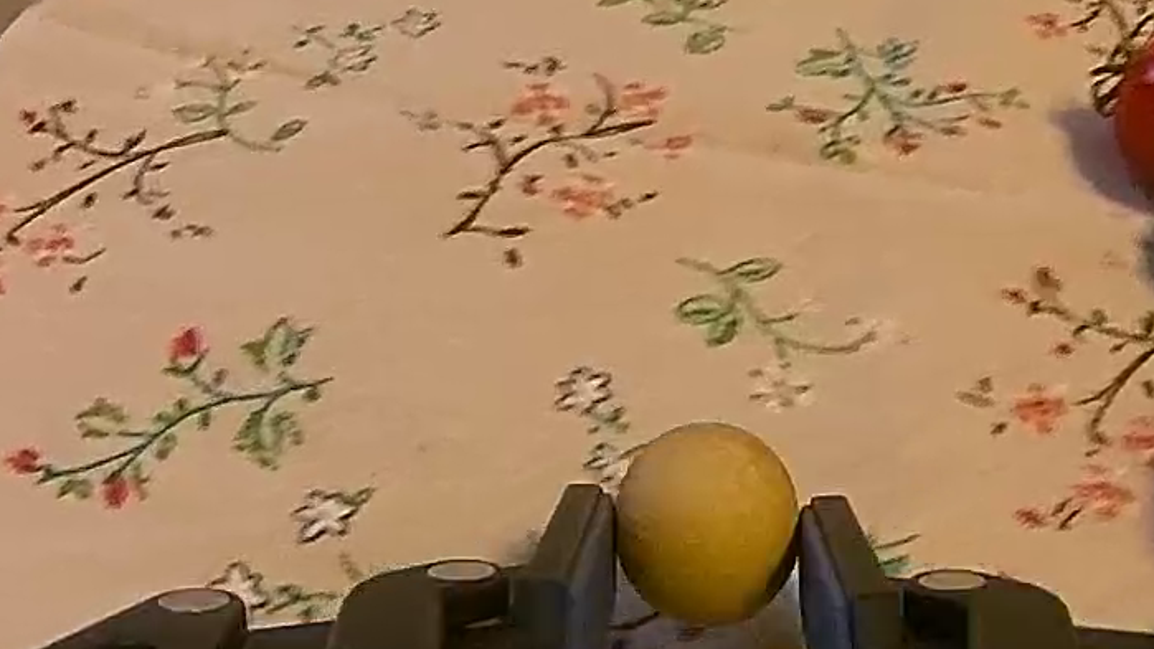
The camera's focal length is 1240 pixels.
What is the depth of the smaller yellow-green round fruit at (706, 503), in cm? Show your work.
Real size ≈ 2.3 cm
Edges: (706, 423), (706, 625)
Apparent size = 625 − 423 = 202 px
Distance from the camera = focal length × real size ÷ apparent size = 1240 × 2.3 ÷ 202 = 14.1 cm
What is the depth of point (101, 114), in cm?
22.7
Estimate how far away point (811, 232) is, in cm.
22.4
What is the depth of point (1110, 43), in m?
0.284
